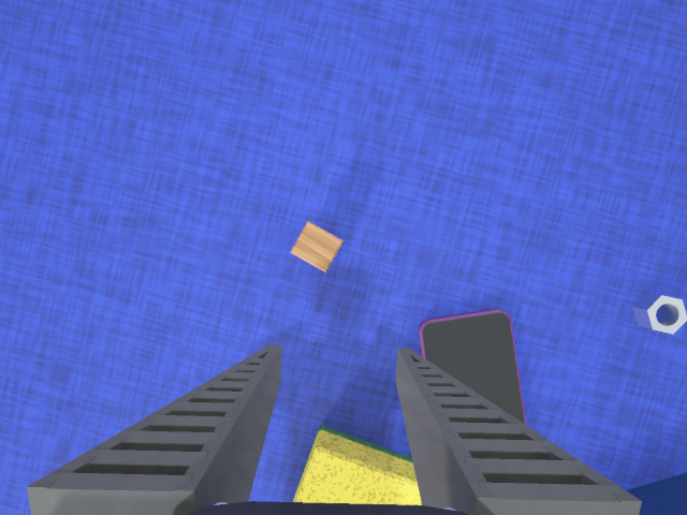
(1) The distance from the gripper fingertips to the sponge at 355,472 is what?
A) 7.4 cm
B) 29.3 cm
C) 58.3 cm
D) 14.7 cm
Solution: D
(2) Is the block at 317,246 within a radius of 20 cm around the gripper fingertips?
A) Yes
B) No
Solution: A
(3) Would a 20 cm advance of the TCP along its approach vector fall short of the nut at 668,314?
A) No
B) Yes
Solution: A
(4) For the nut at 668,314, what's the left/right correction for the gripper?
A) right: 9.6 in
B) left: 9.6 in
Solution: A
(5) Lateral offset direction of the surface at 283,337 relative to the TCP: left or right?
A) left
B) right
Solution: A
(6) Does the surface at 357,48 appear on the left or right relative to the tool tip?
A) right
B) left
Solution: A
